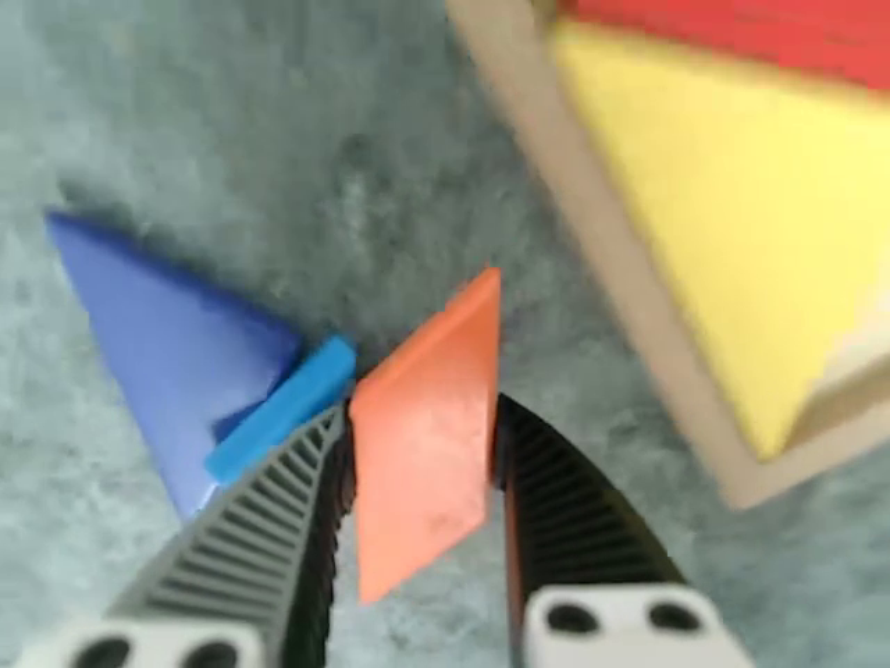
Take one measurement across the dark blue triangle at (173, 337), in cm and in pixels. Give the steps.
Actual size: about 2.9 cm
Edges: (109, 369), (250, 300)
Apparent size = sqrt((250 - 109)^2 + (369 - 300)^2) = 157 px
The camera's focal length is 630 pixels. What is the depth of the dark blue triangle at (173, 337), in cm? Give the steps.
Depth = focal length * actual size / apparent size = 630 * 2.9 / 157 = 11.6 cm
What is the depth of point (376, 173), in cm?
11.4
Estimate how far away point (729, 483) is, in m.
0.138
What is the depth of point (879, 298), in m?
0.126
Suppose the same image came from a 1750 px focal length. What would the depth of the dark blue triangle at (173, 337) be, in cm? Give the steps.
Depth = focal length * actual size / apparent size = 1750 * 2.9 / 157 = 32.3 cm
